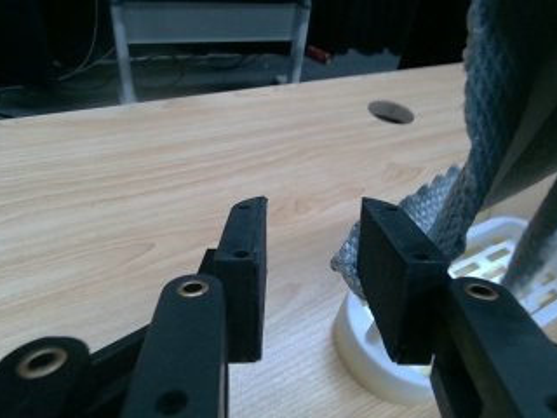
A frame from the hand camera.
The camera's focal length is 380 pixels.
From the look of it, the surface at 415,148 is 353mm from the camera.
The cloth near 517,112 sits 89mm from the camera.
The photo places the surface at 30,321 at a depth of 188mm.
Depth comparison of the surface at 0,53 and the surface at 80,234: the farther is the surface at 0,53.
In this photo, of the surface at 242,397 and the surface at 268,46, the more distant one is the surface at 268,46.
